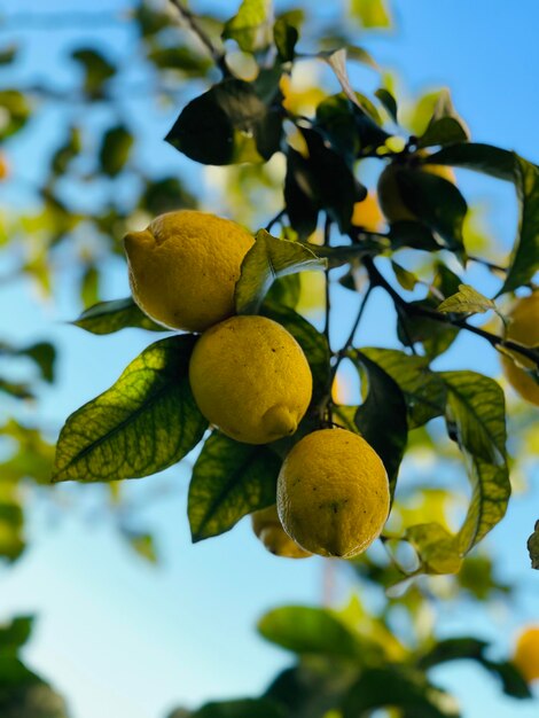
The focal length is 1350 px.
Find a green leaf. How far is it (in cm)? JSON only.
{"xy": [134, 420], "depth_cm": 74.8}
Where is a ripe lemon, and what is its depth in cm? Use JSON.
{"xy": [333, 493], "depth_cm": 70.5}
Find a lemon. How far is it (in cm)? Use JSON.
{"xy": [186, 267], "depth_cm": 74.7}
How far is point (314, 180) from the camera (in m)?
0.89
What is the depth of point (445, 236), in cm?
89.4
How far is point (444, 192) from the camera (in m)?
0.90
